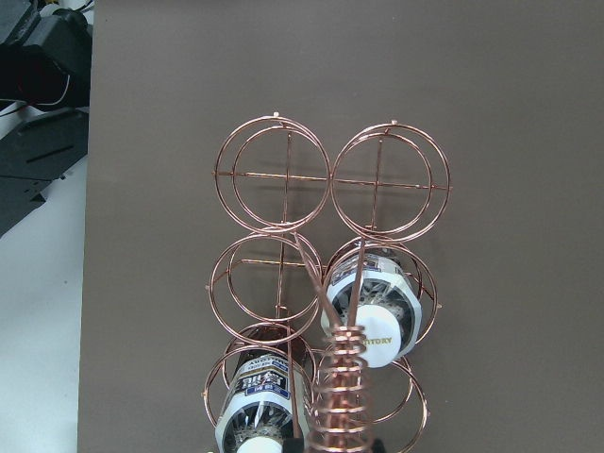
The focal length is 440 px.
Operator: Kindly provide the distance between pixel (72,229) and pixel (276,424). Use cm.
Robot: About 45.3 centimetres.
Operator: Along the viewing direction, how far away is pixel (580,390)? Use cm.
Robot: About 42.9 centimetres.
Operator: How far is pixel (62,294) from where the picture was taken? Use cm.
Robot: About 58.6 centimetres.
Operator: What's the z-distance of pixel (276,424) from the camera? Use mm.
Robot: About 248 millimetres.
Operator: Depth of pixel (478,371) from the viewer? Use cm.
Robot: About 43.9 centimetres.
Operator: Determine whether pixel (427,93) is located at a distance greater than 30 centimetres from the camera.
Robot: Yes.
